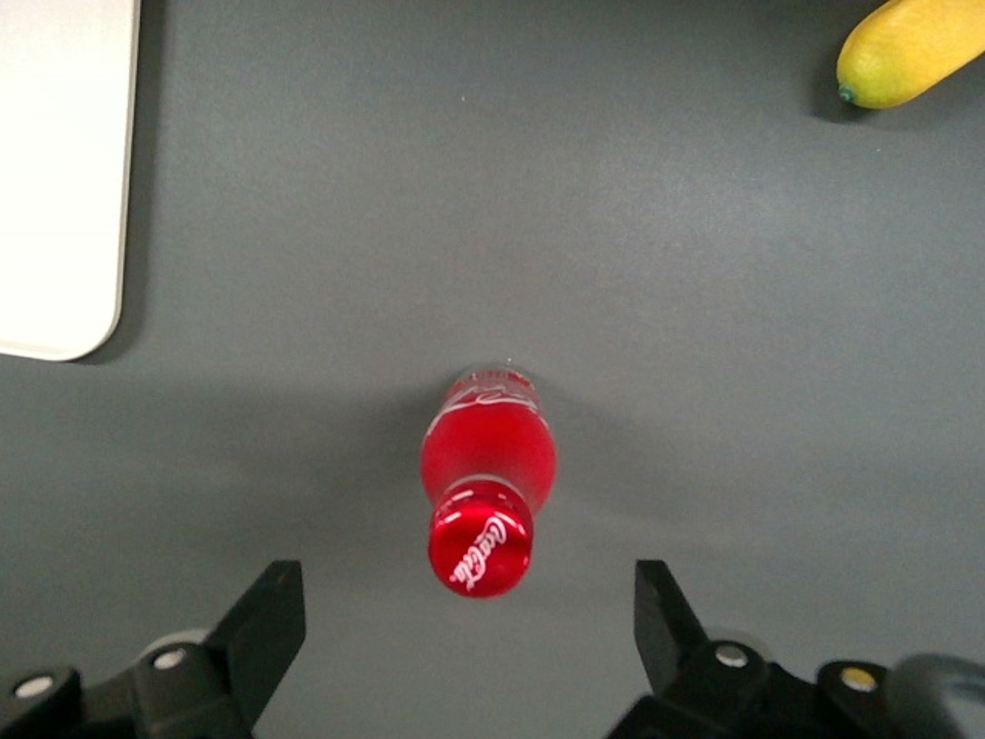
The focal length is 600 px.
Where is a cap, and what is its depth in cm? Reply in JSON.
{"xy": [480, 545], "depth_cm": 15.0}
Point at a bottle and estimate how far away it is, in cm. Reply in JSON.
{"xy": [487, 450], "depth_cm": 19.3}
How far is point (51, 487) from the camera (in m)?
0.336
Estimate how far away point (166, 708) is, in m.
0.086
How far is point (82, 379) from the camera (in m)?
0.327
